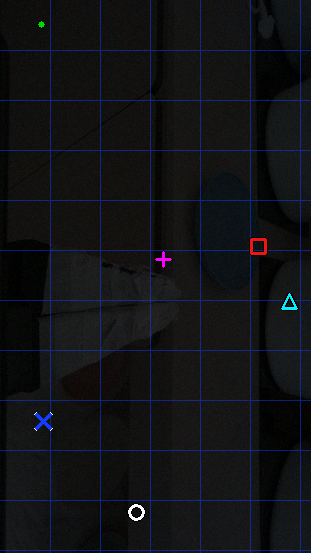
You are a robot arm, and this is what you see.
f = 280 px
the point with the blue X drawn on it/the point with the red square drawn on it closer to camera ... point with the red square drawn on it
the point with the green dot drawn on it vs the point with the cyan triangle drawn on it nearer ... point with the cyan triangle drawn on it
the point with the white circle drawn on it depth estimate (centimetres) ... 44.1
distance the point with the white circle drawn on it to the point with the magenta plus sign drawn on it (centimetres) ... 39.9
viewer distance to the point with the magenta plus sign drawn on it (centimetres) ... 42.3
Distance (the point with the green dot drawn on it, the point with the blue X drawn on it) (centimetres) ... 105.0
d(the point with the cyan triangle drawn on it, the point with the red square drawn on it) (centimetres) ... 13.7
